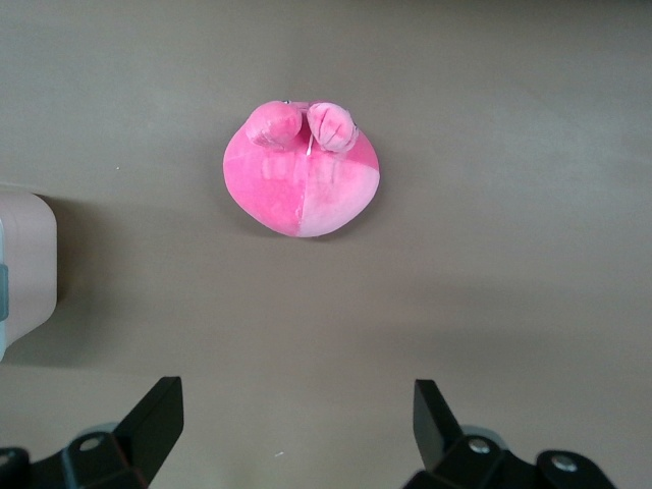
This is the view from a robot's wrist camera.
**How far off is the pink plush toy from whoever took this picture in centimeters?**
41.6

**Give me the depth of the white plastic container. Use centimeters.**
48.0

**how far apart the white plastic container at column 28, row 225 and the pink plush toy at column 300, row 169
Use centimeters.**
35.0

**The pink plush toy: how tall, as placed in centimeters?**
18.9

